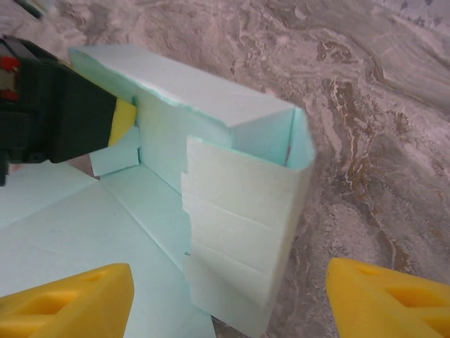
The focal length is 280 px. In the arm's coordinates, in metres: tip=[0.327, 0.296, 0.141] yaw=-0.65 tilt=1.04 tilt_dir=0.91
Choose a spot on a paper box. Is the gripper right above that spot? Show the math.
Paper box: pixel (214, 193)
Where the gripper would land: (228, 316)
Error right in the picture ≈ -0.005 m
Error up in the picture ≈ 0.028 m
Picture right, in the arm's axes = (cos(yaw), sin(yaw)) = (cos(-0.65), sin(-0.65)) = (0.796, -0.605)
Picture up, in the arm's axes = (-sin(yaw), cos(yaw)) = (0.605, 0.796)
Move = error right × picture right + error up × picture up = -0.005 × (0.796, -0.605) + 0.028 × (0.605, 0.796) = (0.013, 0.025) m
New position = tip + move = (0.327, 0.296) + (0.013, 0.025) = (0.340, 0.321) m
Length of the move = √(0.013² + 0.025²) = 0.028 m
Lined up (within 0.02 m)? 0.028 ≥ 0.02, so no
